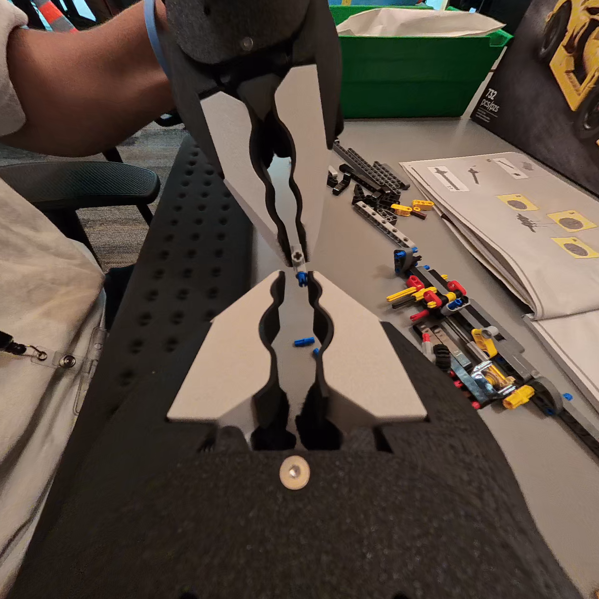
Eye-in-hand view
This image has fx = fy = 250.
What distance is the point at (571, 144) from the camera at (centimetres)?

33 centimetres

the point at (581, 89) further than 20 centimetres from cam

Yes

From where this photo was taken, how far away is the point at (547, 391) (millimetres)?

168 millimetres

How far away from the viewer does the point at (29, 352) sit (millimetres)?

169 millimetres

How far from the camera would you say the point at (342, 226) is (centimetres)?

28 centimetres

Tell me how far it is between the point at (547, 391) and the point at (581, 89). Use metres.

0.39 metres

